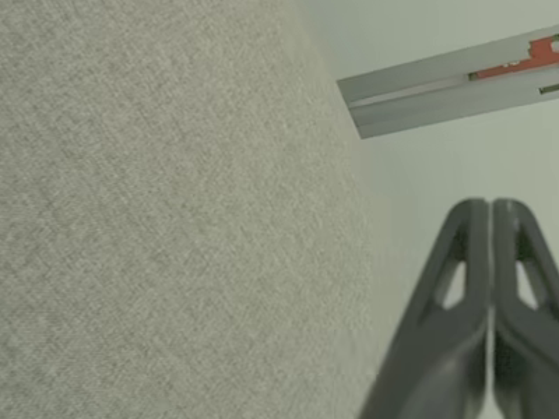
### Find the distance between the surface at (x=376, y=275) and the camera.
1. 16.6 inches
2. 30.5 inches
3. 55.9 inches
1

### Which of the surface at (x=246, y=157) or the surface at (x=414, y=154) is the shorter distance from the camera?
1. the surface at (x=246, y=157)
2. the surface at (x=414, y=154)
1

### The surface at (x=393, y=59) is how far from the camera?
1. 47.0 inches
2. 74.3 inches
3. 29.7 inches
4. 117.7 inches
3

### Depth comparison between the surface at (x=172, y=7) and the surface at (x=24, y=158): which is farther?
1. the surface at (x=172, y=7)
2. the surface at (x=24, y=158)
1

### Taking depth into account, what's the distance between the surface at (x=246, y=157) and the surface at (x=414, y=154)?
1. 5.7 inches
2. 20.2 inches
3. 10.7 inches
2

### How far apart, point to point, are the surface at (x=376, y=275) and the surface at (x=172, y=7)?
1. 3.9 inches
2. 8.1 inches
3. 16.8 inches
2

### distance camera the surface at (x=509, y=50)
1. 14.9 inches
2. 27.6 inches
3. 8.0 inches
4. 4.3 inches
2

